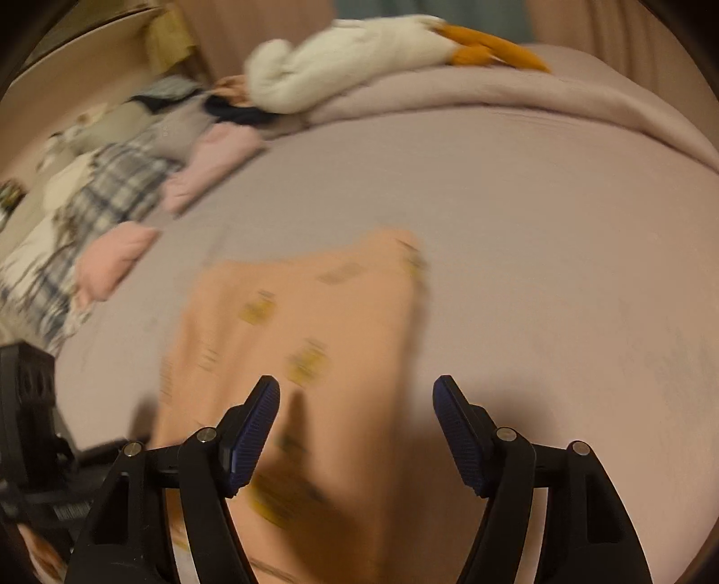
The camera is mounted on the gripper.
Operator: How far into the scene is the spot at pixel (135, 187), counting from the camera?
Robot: I'd estimate 527 mm.
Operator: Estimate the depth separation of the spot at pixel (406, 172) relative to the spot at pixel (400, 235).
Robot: Around 76 mm deeper.
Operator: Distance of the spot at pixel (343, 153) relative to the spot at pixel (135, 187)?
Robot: roughly 619 mm
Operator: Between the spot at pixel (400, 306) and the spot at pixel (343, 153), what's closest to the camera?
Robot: The spot at pixel (400, 306) is nearer.
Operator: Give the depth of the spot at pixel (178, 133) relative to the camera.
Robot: 567 mm or so.
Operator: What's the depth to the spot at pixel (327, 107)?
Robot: Its depth is about 462 mm.
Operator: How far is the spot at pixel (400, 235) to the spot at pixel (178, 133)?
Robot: It comes to 806 mm.
